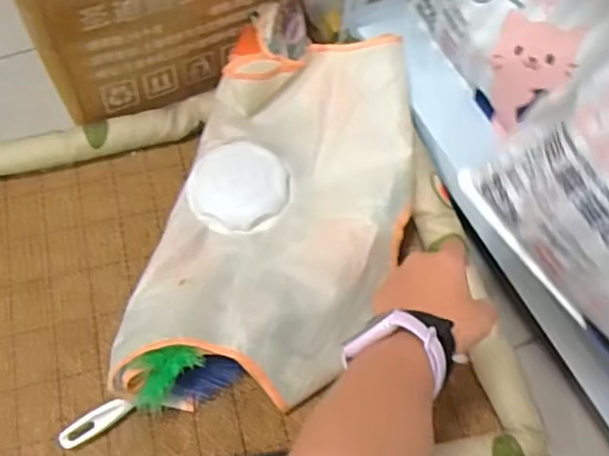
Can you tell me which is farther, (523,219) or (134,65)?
(134,65)

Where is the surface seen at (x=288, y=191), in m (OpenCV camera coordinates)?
(-0.017, -0.039, 0.651)

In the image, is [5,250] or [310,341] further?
[5,250]

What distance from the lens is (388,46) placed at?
63.2cm

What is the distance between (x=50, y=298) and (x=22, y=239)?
0.280ft

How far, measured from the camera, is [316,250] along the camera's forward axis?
593 mm

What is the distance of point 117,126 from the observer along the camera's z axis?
0.703 meters

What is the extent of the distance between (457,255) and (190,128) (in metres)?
0.384

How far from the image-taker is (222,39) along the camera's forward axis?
72.3 cm

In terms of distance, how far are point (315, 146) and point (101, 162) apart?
261 mm

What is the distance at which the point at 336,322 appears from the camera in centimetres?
58.2

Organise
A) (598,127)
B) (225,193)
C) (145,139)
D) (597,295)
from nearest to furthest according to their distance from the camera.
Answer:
(598,127), (597,295), (225,193), (145,139)

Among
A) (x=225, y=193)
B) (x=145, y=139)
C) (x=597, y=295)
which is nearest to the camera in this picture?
(x=597, y=295)

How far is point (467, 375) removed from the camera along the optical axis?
0.611 m

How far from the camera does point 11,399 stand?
0.572m

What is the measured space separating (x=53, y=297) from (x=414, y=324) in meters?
0.412

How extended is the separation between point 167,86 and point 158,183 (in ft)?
0.404

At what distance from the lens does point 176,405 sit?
22.49 inches

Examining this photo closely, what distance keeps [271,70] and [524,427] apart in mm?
421

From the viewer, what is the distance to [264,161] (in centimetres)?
65.4

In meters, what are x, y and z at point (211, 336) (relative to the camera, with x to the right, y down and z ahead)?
(-0.086, 0.101, 0.567)

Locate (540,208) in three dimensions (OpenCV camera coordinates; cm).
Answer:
(16.1, -1.3, 43.3)

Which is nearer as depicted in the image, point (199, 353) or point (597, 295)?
point (597, 295)
